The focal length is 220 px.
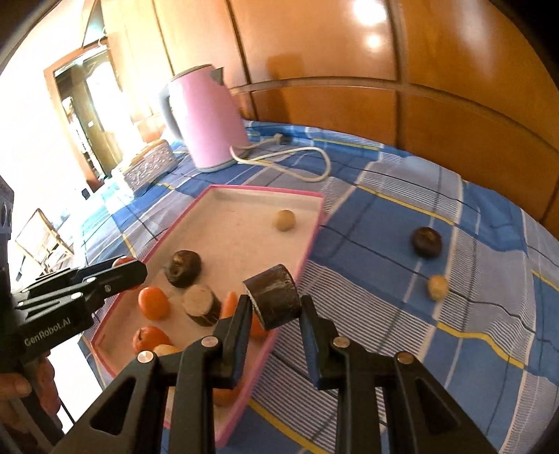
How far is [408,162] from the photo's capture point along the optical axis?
0.335 m

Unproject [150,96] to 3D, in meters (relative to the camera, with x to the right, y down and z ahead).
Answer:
(-0.625, -0.737, 0.752)

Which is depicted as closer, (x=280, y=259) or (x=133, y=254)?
(x=280, y=259)

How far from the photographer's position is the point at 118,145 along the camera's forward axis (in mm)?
2838

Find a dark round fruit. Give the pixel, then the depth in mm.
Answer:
[426,242], 204 mm

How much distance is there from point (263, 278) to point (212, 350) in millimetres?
52

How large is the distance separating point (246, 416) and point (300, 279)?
14.8 centimetres

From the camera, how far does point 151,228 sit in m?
0.347

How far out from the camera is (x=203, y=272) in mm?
249

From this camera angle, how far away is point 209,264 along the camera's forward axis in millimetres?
255

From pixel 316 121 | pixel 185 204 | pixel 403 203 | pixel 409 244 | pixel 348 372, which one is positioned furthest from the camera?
pixel 316 121

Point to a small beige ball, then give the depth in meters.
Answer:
(437,287), 0.166 meters

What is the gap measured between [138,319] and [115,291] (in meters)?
0.125

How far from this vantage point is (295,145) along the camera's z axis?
47.9 centimetres

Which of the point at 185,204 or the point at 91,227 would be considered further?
the point at 91,227

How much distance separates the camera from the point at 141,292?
0.200 meters

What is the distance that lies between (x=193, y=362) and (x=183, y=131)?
0.483 meters

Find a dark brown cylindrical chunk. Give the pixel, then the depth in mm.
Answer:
(274, 300), 109 mm

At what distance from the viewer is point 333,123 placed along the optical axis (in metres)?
0.412

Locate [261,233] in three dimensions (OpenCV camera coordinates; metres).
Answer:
(-0.018, -0.013, 0.275)
